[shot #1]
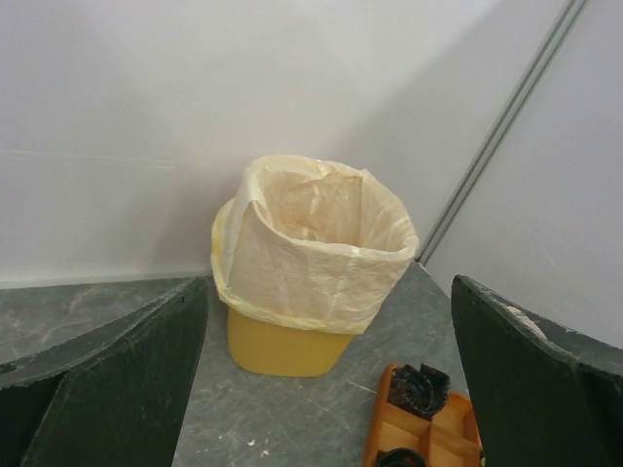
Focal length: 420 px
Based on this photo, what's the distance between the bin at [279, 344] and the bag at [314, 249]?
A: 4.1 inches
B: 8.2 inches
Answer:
B
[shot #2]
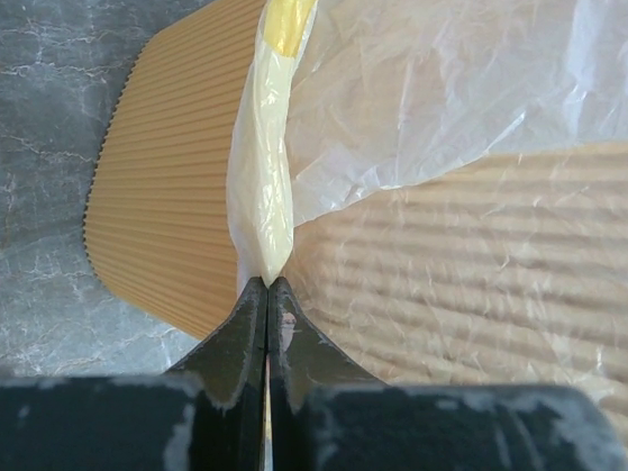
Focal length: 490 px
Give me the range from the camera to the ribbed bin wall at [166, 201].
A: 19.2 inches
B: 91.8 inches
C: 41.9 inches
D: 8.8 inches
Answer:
D
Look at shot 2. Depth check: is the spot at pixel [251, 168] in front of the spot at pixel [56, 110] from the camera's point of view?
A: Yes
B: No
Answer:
A
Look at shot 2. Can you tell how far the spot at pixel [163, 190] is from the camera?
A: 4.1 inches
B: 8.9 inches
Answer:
B
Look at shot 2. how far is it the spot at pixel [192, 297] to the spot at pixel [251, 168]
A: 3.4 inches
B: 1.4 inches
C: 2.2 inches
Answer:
A
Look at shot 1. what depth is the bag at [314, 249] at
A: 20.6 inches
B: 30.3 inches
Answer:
A
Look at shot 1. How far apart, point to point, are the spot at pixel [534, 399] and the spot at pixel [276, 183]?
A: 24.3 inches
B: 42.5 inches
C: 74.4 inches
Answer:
A
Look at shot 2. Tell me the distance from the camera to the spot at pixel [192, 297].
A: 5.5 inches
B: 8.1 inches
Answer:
B
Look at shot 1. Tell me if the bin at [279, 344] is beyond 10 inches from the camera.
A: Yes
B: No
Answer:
A
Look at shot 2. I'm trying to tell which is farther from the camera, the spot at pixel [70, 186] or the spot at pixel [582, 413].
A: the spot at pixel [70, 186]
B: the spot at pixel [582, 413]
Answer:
A
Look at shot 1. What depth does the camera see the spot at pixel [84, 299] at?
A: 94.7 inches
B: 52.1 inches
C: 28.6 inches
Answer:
C
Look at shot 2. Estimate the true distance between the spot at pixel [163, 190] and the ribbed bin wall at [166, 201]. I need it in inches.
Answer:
0.3 inches
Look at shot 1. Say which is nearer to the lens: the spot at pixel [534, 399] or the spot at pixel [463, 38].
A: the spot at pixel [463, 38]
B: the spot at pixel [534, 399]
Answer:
B
